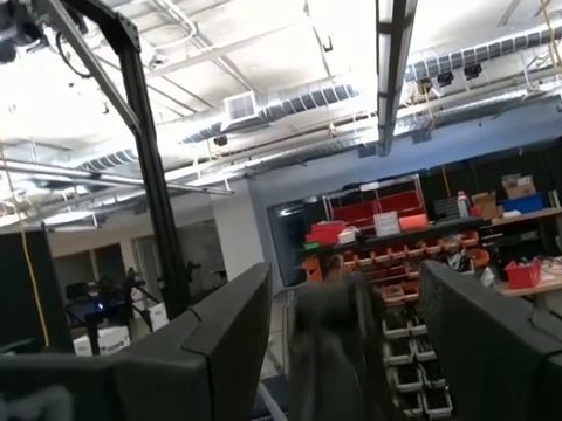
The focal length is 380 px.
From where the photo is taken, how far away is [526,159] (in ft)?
15.048

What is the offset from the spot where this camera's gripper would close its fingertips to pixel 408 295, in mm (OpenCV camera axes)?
(773, 509, 2180)

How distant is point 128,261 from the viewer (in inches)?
194.36

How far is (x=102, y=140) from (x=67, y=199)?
1.241 meters

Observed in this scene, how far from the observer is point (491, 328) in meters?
0.067

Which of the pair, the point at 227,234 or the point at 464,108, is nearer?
the point at 464,108

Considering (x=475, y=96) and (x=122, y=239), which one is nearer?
(x=475, y=96)

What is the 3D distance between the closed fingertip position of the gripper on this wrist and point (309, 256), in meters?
2.858

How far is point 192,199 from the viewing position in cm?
579.7

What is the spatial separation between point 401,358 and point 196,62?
292.7cm

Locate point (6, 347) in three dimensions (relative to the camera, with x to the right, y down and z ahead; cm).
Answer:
(-148.9, 75.0, 214.1)

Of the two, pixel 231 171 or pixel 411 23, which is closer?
pixel 411 23

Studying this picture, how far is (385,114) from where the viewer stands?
3657mm

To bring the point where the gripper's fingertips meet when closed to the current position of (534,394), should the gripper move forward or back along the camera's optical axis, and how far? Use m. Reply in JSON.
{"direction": "back", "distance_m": 0.052}

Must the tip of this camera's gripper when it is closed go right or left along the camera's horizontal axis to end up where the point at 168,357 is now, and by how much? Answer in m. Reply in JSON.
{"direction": "left", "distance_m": 0.035}

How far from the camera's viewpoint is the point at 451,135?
498.1 cm

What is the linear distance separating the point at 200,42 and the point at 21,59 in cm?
130.1

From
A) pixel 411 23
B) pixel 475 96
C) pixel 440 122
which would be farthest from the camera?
pixel 440 122

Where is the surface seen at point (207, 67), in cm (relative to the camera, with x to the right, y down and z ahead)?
(-68.6, -135.7, 362.8)

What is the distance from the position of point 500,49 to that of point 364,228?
2707 millimetres

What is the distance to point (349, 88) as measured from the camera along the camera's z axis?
13.300 feet

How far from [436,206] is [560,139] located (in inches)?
69.62

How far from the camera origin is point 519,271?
2.155 m

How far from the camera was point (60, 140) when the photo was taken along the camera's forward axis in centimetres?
404.7

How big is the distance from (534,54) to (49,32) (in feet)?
15.728

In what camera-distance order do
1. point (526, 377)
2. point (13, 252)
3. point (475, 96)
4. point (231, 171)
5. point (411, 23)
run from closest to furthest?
point (526, 377) → point (411, 23) → point (13, 252) → point (475, 96) → point (231, 171)

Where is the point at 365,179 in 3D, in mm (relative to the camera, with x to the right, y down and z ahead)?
(1200, -434, 5241)
